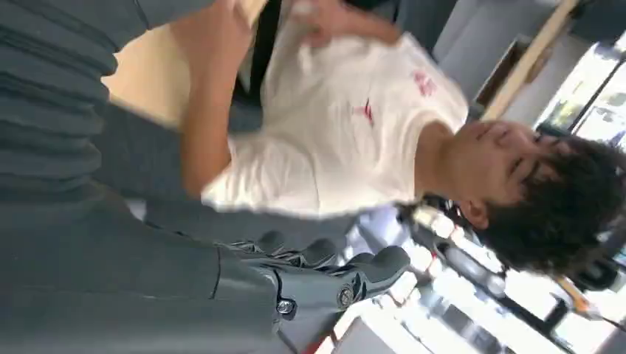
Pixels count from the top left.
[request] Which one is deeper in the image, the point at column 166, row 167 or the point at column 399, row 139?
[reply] the point at column 166, row 167
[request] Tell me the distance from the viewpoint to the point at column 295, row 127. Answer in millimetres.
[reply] 634 millimeters
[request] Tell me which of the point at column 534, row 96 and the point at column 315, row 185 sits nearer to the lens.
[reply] the point at column 315, row 185
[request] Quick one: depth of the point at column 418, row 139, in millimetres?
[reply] 624 millimeters
